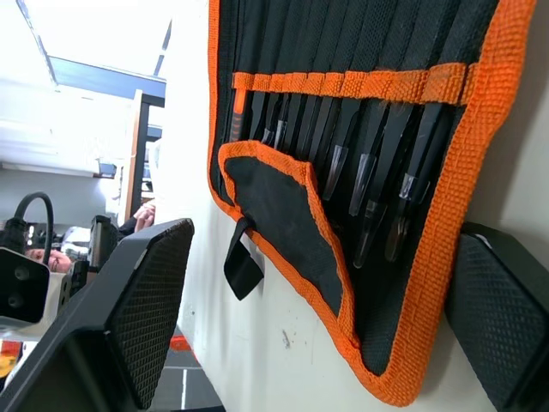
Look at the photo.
**Question:** I'd like to know which is nearer the camera: the point at (305, 360) or the point at (352, 261). Use a full sentence.
**Answer:** Of the point at (305, 360) and the point at (352, 261), the shallower in depth is the point at (352, 261).

**Question:** I'd like to know which is nearer the camera: the point at (270, 124) or the point at (216, 135). Use a full sentence.
**Answer:** Of the point at (270, 124) and the point at (216, 135), the shallower in depth is the point at (270, 124).

**Question:** I'd like to know which is nearer the camera: the point at (349, 300) or the point at (287, 263). Use a full sentence.
**Answer:** Of the point at (349, 300) and the point at (287, 263), the shallower in depth is the point at (349, 300).

**Question:** what is distance of the point at (327, 13) to the camera
Tell me briefly.
**Answer:** The depth of the point at (327, 13) is 5.1 inches.

**Question:** Please compute the straight-line distance between the point at (216, 135) and the point at (352, 261). Use a full sentence.
**Answer:** As the crow flies, the point at (216, 135) to the point at (352, 261) is 6.2 inches.

**Question:** Using depth, how far is the point at (349, 300) from the point at (270, 124)? Use a full sentence.
**Answer:** A string stretched from the point at (349, 300) to the point at (270, 124) would measure 4.1 inches.

